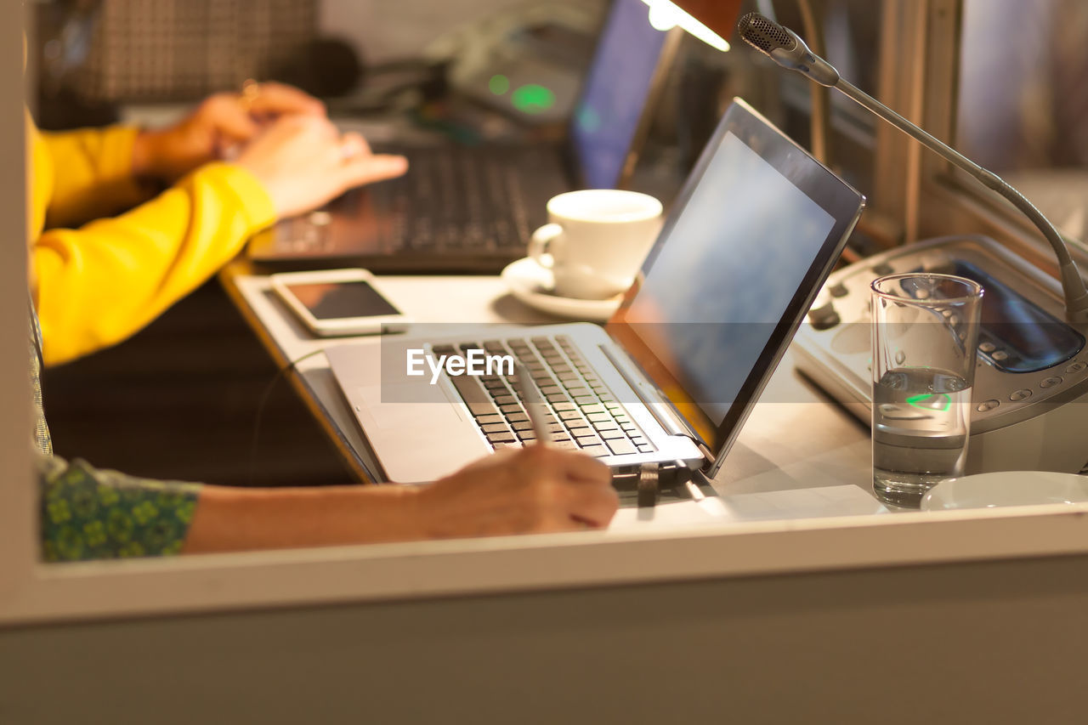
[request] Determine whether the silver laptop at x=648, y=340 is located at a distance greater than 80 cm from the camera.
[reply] yes
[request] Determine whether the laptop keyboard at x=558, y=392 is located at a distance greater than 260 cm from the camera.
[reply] no
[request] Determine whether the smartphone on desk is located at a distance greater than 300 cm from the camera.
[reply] no
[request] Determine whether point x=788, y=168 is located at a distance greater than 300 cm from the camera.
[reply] no
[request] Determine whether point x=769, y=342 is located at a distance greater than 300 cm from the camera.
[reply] no
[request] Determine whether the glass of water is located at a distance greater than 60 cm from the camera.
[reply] yes
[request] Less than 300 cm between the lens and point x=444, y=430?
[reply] yes
